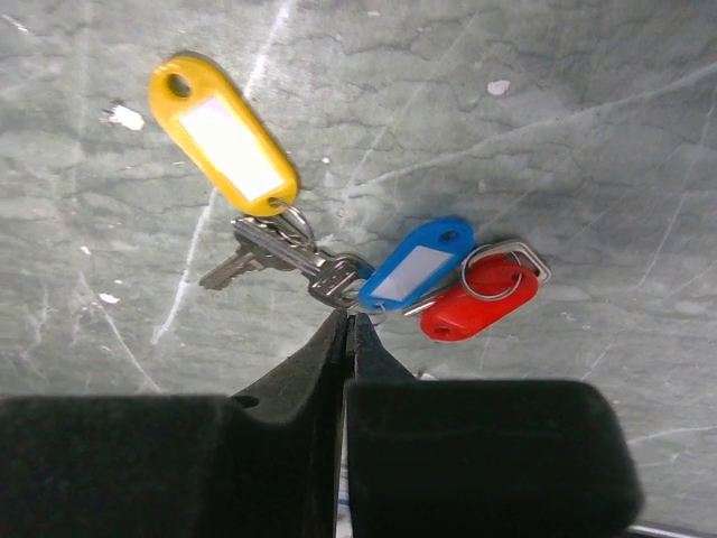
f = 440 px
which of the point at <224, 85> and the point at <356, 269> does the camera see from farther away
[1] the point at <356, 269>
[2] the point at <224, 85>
1
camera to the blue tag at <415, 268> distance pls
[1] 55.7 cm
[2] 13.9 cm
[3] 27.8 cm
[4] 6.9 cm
2
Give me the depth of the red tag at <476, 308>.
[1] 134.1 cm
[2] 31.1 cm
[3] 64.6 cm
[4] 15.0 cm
4
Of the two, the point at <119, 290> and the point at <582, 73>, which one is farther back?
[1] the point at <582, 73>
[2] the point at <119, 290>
2
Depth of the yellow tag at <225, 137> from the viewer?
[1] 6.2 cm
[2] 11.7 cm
2
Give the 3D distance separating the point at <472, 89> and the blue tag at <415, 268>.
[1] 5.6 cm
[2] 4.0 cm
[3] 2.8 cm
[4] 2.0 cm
1
